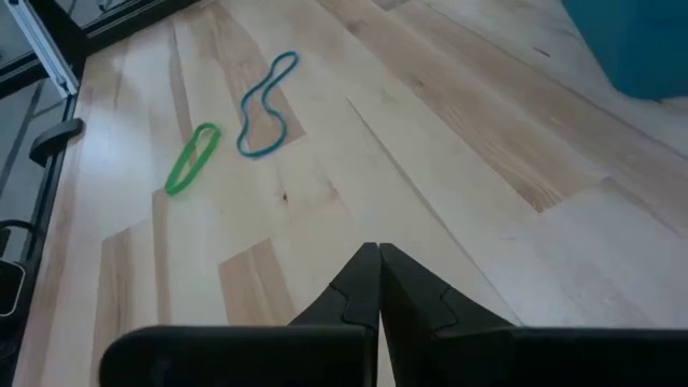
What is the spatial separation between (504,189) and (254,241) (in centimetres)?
15.6

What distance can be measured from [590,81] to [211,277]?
0.909 feet

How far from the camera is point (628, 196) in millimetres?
178

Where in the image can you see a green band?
(192, 159)

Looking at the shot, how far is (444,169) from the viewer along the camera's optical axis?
219 millimetres

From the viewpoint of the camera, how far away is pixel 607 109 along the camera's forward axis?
211 millimetres

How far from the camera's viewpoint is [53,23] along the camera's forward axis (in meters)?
0.475

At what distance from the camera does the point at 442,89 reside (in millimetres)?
262

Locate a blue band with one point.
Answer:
(262, 104)

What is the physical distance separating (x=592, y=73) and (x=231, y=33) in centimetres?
37.9

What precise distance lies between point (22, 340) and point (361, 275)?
27.5 centimetres

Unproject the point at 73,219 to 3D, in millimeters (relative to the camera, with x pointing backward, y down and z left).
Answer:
(-292, 20, 228)

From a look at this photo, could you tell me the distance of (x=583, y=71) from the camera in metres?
0.235

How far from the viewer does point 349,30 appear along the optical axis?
351 mm

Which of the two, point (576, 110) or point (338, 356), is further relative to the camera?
point (576, 110)

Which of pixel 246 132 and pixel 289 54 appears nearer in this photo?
pixel 246 132

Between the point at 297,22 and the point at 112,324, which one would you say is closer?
the point at 112,324

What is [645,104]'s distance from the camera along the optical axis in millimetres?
206

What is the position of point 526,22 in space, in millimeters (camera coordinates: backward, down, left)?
(-283, -142, -149)
